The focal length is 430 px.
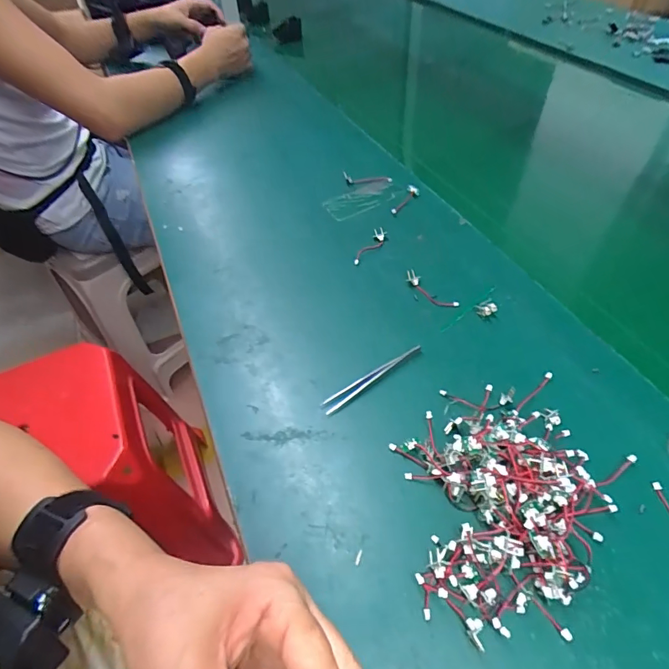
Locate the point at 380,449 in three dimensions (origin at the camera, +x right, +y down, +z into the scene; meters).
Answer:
(0.035, 0.089, 0.333)

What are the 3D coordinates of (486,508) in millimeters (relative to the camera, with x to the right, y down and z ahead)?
(103, 117, 290)

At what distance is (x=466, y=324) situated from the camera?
41.3 centimetres

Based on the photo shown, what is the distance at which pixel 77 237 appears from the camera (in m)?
1.038

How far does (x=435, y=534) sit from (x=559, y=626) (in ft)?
0.272

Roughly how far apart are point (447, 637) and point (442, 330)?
24.3cm

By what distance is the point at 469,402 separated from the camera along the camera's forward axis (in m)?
0.356

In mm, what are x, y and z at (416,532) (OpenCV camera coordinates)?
(56, 135, 292)

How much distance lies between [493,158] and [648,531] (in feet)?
4.404

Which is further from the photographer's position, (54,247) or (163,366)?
(163,366)

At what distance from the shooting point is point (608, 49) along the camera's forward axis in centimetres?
102.7

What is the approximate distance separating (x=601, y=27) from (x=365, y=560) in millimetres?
1501

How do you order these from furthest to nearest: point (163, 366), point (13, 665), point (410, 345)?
point (163, 366), point (410, 345), point (13, 665)

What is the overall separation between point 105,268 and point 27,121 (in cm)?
33.0

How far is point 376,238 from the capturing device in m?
0.500

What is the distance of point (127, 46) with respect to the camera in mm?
1196

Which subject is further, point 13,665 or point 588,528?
point 588,528

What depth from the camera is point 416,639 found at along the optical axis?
0.253 metres

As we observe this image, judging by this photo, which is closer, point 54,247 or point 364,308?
point 364,308

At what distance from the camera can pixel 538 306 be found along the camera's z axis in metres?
0.422

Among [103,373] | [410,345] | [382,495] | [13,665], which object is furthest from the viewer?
[103,373]

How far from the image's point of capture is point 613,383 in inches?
14.29

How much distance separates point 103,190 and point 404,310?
95.8cm
